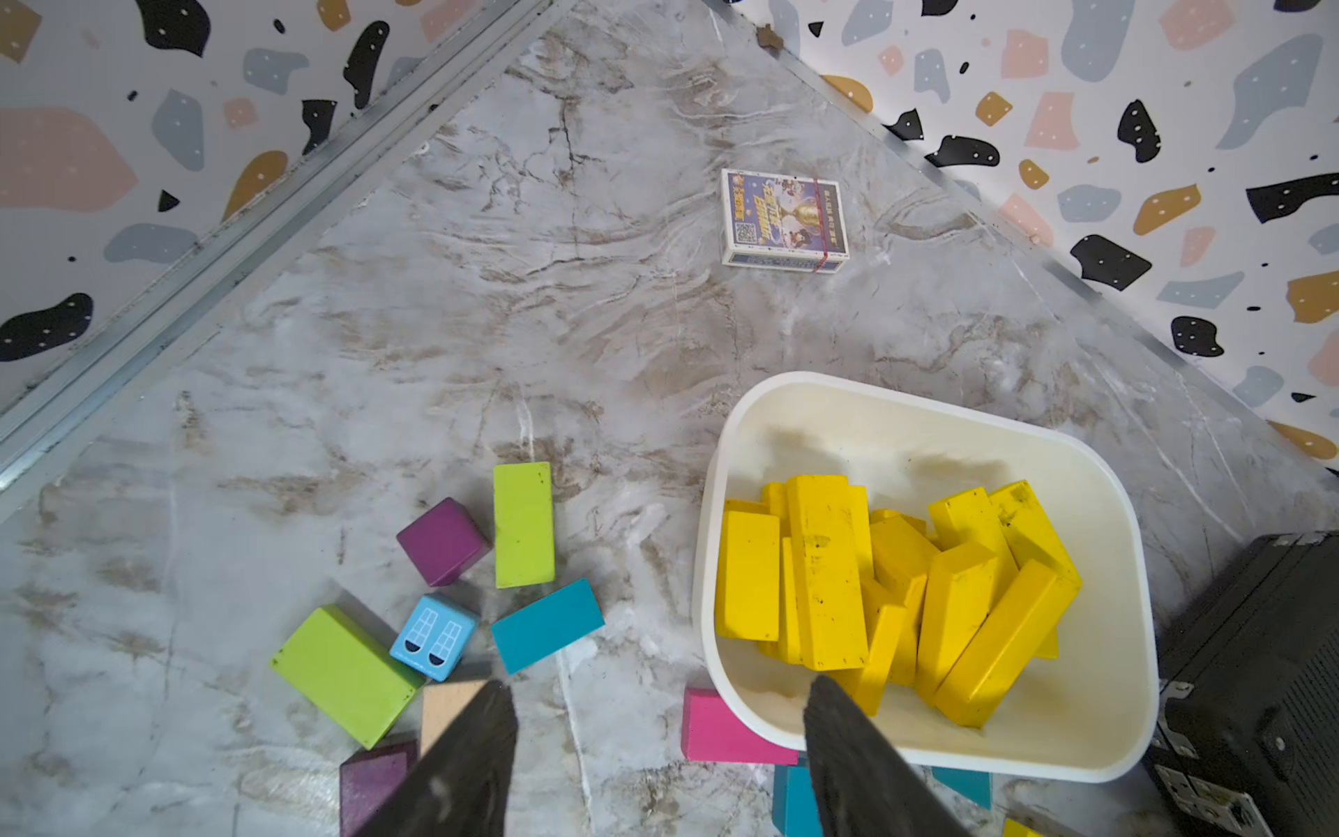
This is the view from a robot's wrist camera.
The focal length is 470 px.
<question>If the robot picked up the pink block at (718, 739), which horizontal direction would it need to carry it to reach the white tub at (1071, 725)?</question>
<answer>Right</answer>
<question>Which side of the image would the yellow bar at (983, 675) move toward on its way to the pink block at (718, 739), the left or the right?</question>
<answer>Left</answer>
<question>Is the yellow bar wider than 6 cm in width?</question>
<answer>No</answer>
